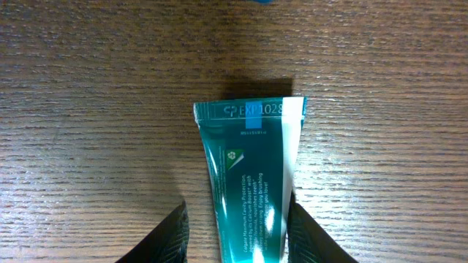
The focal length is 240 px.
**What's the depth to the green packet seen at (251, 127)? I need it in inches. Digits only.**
2.9

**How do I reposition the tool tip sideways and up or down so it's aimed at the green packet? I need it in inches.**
0.2 to the right and 1.6 up

